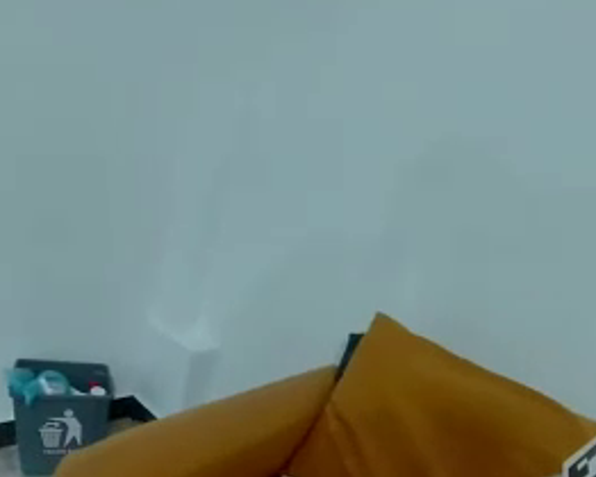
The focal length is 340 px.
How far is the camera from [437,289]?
2.597ft

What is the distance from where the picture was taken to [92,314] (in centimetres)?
99.0

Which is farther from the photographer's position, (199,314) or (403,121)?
(199,314)

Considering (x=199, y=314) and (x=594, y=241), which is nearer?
(x=594, y=241)

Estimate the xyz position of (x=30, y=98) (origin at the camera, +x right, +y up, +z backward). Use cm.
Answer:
(-64.7, 38.2, -74.4)

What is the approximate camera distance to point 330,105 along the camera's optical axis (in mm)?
1035

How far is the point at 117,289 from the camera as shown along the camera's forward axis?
1.053m

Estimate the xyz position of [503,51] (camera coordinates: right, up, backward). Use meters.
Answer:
(0.524, 0.521, -0.820)

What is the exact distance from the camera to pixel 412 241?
852mm

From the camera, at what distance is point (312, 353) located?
36.22 inches

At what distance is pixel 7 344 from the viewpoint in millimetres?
773

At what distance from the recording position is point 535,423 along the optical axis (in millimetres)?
442

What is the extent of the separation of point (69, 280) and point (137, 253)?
9.53 inches

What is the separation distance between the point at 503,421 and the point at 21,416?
107.8 centimetres

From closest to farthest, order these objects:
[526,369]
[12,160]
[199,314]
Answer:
[526,369]
[12,160]
[199,314]

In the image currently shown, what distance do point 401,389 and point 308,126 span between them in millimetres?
807

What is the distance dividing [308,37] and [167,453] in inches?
47.94

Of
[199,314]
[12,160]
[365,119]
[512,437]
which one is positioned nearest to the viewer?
[512,437]

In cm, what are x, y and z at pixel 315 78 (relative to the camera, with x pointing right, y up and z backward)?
(5.0, 50.2, -107.7)

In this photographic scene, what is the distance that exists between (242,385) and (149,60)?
1.039 meters

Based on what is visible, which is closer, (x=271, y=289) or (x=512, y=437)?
(x=512, y=437)

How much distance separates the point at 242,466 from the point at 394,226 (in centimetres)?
67.5

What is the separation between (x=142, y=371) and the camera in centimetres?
112.4
